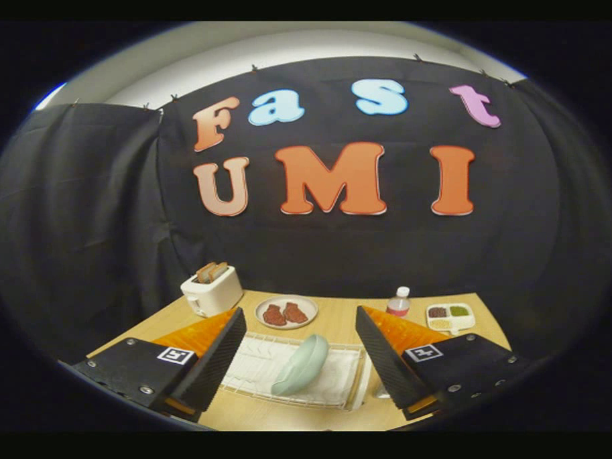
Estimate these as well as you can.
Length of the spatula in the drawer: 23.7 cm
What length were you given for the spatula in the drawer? The spatula's length was given as 23.7 cm.
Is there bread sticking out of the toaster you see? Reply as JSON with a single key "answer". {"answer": "yes"}
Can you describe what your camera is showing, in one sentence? A two-fingered gripper with orange and black jaws faces a wooden table holding a pale green dish on a light mat, a toaster, a plate of brown food, a bottle and a divided tray, with colourful letters on a black curtain behind.
Estimate depth: pixel column 273, row 229. The depth at pixel column 273, row 229 is 30.8 inches.
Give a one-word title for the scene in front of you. Breakfast
12 inches: is the white toaster @ column 212, row 292 farther than that from the camera? yes
Give me the range from the camera to the wooden tabletop @ column 342, row 323. From the lens, the wooden tabletop @ column 342, row 323 is about 23.8 inches away.
distance from camera to the small divided white tray @ column 450, row 316? The distance from the camera to the small divided white tray @ column 450, row 316 is 20.8 inches.
